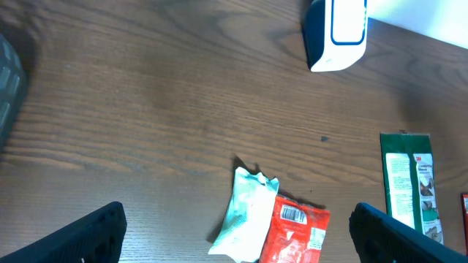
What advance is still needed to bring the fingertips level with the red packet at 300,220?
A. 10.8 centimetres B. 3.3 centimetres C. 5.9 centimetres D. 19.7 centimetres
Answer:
D
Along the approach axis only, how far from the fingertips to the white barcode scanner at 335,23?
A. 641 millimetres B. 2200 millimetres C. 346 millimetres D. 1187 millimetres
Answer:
C
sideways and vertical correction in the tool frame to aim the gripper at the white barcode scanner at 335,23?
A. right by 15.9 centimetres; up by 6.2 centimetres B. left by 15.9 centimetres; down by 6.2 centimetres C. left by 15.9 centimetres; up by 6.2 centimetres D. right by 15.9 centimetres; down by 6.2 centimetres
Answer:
A
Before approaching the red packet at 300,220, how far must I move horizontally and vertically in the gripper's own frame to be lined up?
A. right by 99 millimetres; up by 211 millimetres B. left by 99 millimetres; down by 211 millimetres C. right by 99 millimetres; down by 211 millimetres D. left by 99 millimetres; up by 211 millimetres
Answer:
C
